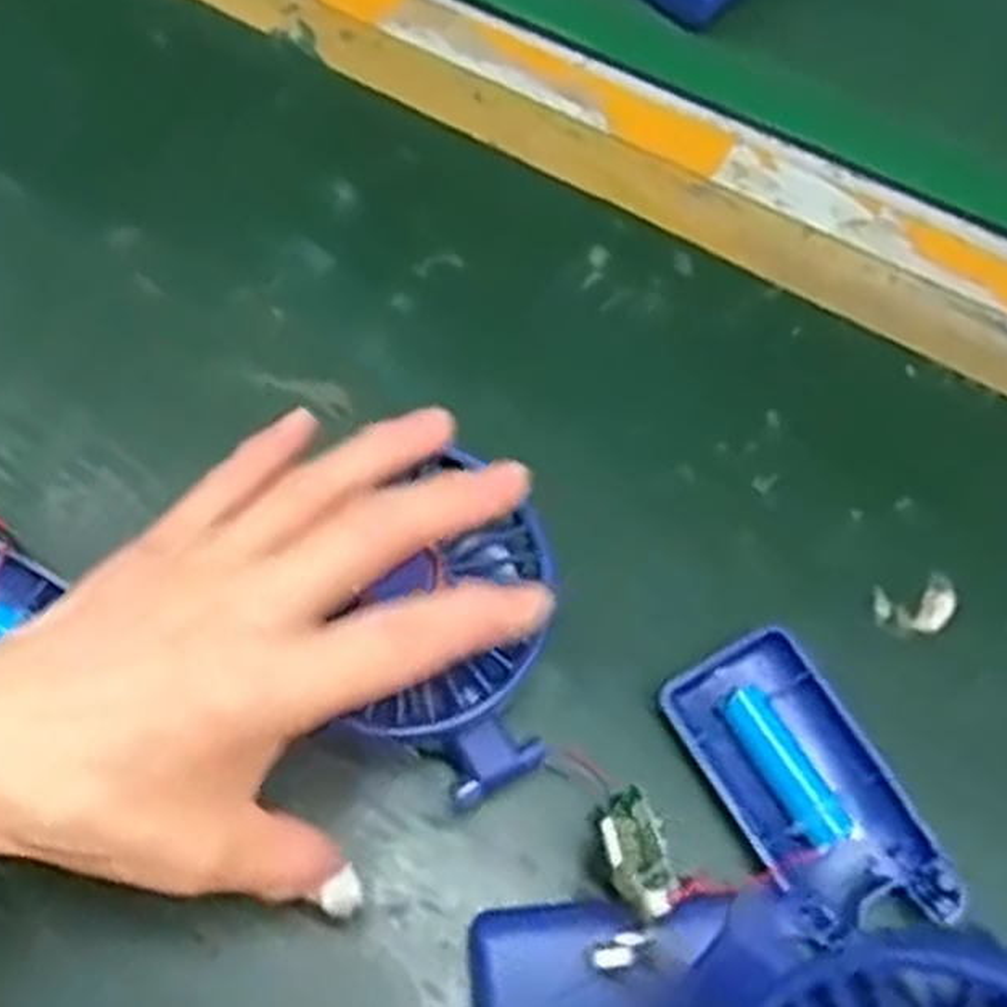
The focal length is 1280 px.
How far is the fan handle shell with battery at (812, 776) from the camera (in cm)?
36.7
